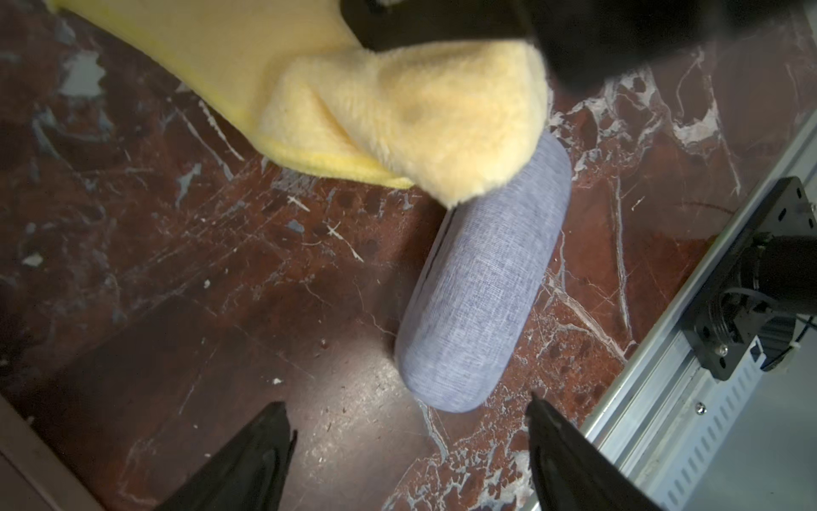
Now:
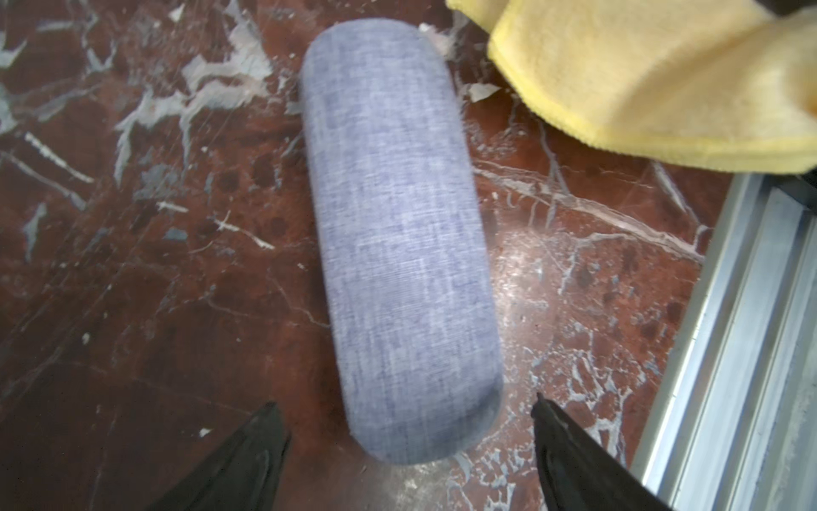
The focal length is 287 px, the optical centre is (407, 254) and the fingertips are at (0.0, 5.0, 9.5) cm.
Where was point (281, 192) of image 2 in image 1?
[380, 221]
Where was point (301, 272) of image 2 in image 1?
[377, 286]
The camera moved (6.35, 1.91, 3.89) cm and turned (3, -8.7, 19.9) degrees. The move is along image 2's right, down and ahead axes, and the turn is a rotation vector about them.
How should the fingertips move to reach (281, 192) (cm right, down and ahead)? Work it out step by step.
Same point in image 1: (380, 221)
Lens distortion: small
With the camera's turn undone = (380, 221) rotated by (-3, 8.7, -19.9) degrees = (416, 240)
Shift in x = 416 - 281 = 135 px
Pixels from centre = 416 - 407 = 9 px
Depth = (focal length * move right - pixels from centre * move ahead) / shift = (287 * 6.35 - 9 * 3.89) / 135 = (1822.45 - 35.01) / 135 = 1787.44 / 135 = 13.2 cm
Right of the camera ~ -5.8 cm
Down from the camera ~ -2.7 cm
From the fingertips = (right, down, depth) - fingertips = (-5.8, -2.7, 13.2) - (0.0, 5.0, 9.5) = (-5.8, -7.7, 3.7) cm
Between the fingers? no
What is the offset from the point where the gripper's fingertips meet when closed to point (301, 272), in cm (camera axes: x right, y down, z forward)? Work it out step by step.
Same point in image 1: (377, 286)
Lens distortion: small
With the camera's turn undone = (377, 286) rotated by (-3, 8.7, -19.9) degrees = (435, 302)
Shift in x = 435 - 301 = 134 px
Pixels from centre = 435 - 407 = 28 px
Depth = (focal length * move right - pixels from centre * move ahead) / shift = (287 * 6.35 - 28 * 3.89) / 134 = (1822.45 - 108.92) / 134 = 1713.53 / 134 = 12.8 cm
Right of the camera = (x - centre x) * depth / focal length = (301 - 407) * 12.8 / 287 = -4.7 cm
Down from the camera = (y - centre y) * depth / focal length = (272 - 254) * 12.8 / 287 = 0.8 cm
From the fingertips = (right, down, depth) - fingertips = (-4.7, 0.8, 12.8) - (0.0, 5.0, 9.5) = (-4.7, -4.2, 3.3) cm
Between the fingers? no
